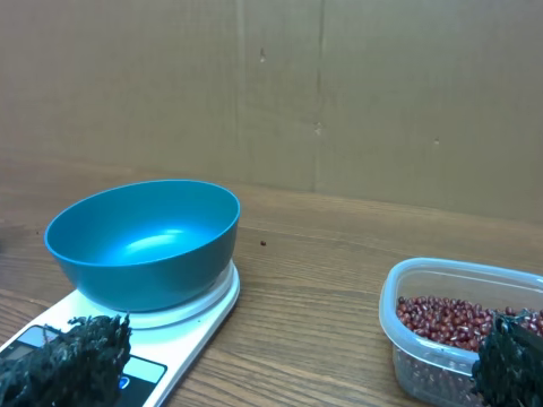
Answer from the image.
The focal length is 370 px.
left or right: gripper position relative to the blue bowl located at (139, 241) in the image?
right
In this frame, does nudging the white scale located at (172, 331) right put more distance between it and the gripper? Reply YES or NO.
NO
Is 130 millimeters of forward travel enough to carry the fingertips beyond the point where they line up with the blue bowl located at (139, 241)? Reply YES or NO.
NO
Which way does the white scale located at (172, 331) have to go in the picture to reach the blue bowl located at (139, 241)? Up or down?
up
